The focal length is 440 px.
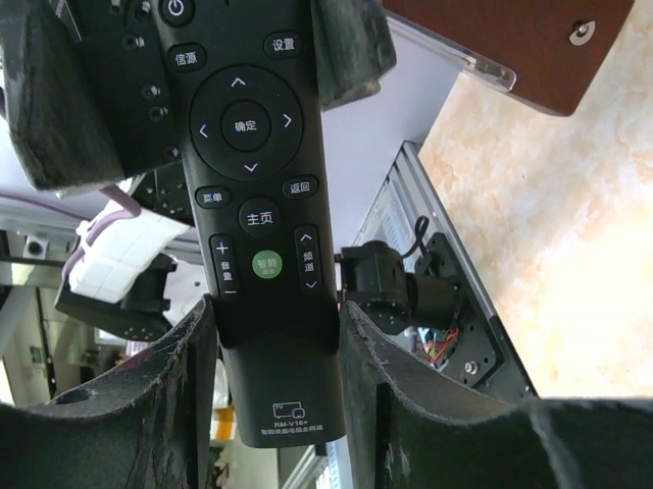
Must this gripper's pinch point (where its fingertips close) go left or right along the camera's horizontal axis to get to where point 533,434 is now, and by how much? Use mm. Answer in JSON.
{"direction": "right", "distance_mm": 31}

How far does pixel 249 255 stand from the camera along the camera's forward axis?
0.128 m

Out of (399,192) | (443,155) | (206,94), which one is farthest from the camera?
(399,192)

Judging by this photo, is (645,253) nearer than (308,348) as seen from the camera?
No

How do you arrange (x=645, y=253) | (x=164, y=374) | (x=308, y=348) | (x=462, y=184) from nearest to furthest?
(x=164, y=374) → (x=308, y=348) → (x=645, y=253) → (x=462, y=184)

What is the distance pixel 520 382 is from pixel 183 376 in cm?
41.0

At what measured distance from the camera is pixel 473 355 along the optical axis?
475mm

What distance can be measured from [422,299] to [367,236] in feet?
1.090

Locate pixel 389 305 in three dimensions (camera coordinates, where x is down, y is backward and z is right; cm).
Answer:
(6.3, -46.1, 6.4)

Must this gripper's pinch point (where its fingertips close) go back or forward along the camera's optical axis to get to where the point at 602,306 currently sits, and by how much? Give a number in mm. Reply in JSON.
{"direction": "forward", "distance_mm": 209}

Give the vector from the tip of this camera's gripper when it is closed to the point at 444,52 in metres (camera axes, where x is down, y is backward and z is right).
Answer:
(-0.185, -0.235, 0.115)

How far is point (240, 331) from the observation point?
0.135 m

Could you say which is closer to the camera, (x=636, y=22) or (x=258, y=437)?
(x=258, y=437)

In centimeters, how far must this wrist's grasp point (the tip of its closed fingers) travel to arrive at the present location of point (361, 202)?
67.6

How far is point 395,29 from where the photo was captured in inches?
14.66

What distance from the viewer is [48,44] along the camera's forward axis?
0.113 meters

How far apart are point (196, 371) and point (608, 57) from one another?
0.439 metres

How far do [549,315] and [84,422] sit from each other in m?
0.429

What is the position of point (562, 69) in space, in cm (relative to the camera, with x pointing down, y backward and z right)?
(-15.0, -39.2, 20.1)

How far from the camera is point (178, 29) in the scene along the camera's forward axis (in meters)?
0.107

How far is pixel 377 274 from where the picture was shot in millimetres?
464

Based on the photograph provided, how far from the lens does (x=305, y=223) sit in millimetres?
126

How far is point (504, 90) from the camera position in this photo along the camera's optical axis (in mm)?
404

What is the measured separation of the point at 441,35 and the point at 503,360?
306 millimetres

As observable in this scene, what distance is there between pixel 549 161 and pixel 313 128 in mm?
382

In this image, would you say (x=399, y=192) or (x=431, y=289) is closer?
(x=431, y=289)

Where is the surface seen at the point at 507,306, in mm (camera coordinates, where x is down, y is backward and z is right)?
(62, -458, 181)
